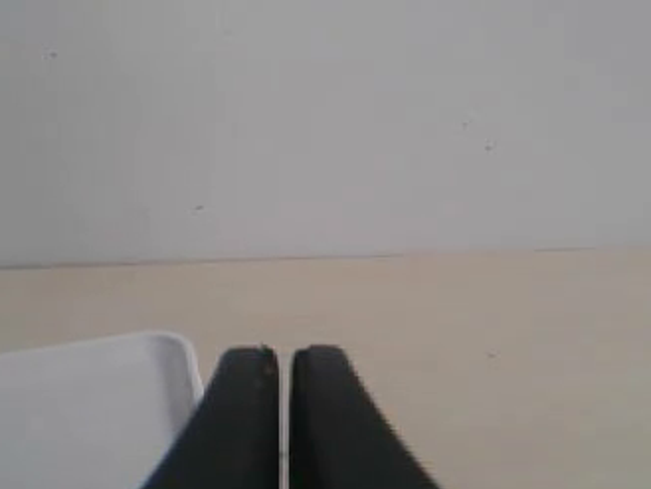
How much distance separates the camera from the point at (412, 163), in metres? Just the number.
0.683
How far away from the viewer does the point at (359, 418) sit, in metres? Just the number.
0.099
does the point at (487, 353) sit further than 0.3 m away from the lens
yes
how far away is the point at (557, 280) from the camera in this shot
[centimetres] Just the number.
66.6
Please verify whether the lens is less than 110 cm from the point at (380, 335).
yes
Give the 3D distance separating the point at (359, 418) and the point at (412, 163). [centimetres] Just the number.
59.1
